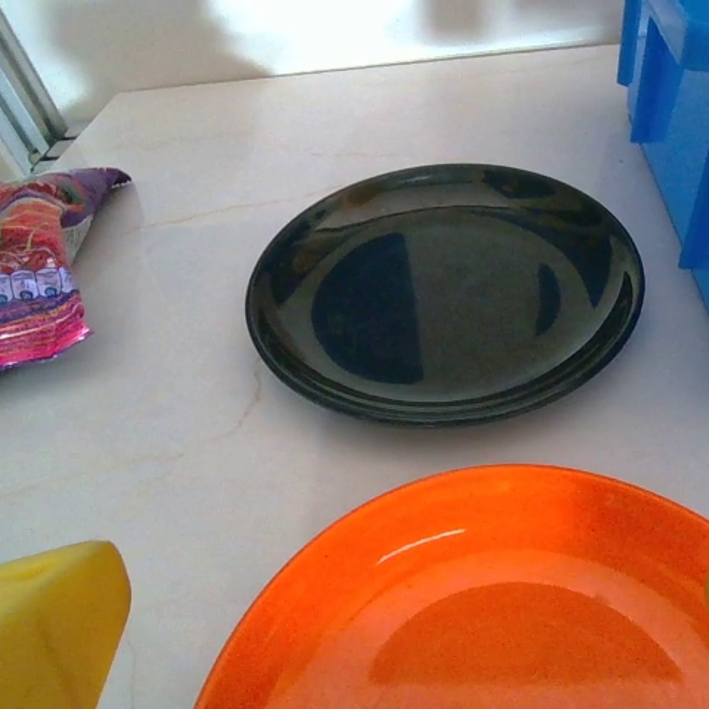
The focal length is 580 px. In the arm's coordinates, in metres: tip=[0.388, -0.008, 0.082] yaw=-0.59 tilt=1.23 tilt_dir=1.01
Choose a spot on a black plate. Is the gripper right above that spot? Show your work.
Black plate: at (439, 294)
Where the gripper would land: (439, 683)
Error right in the picture: about 0.006 m
Error up in the picture: about 0.139 m
Picture right, in the arm's axes = (cos(yaw), sin(yaw)) = (cos(-0.59), sin(-0.59)) = (0.831, -0.556)
Picture up, in the arm's axes = (-sin(yaw), cos(yaw)) = (0.556, 0.831)
Move = error right * picture right + error up * picture up = 0.006 * (0.831, -0.556) + 0.139 * (0.556, 0.831) = (0.082, 0.112) m
Target = tip + move = (0.388, -0.008) + (0.082, 0.112) = (0.470, 0.104) m
Distance to move = sqrt(0.082^2 + 0.112^2) = 0.139 m
Lined up (within 0.02 m)? 0.139 >= 0.02, so no
